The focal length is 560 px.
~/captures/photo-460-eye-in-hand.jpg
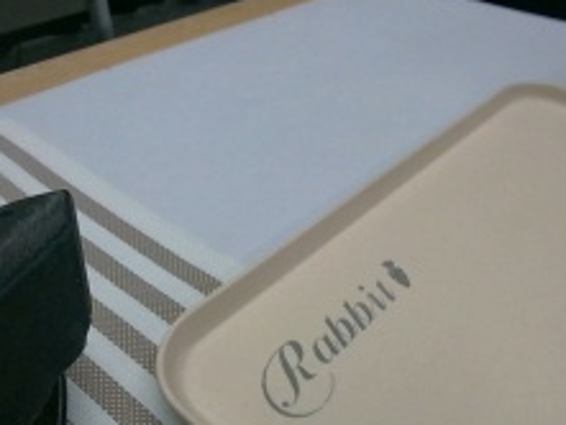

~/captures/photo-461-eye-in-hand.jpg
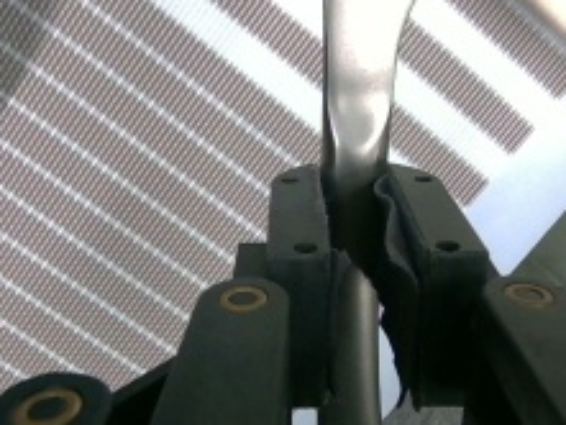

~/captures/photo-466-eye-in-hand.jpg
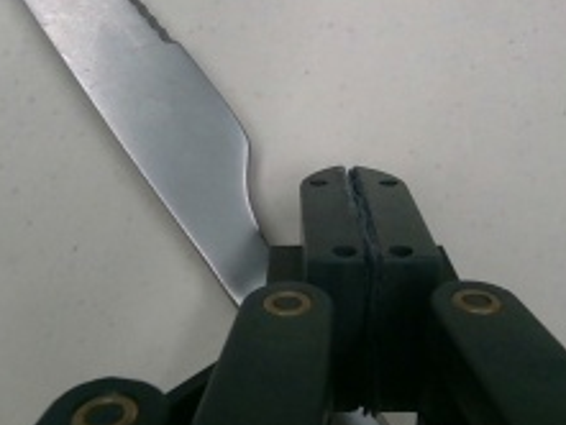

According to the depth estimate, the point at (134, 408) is 61mm from the camera.
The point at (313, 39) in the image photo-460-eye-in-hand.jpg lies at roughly 543mm from the camera.
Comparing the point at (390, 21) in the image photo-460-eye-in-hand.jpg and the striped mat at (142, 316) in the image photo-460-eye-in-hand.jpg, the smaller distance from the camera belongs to the striped mat at (142, 316) in the image photo-460-eye-in-hand.jpg.
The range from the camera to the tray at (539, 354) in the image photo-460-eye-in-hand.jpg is 231mm.
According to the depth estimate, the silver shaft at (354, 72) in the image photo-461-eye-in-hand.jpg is 94mm from the camera.
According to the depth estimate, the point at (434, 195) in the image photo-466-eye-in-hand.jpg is 113mm from the camera.
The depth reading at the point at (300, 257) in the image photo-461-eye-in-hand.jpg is 81mm.
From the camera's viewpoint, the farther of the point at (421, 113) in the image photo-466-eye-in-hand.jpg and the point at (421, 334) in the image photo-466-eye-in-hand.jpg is the point at (421, 113) in the image photo-466-eye-in-hand.jpg.
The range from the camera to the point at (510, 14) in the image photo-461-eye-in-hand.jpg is 168mm.
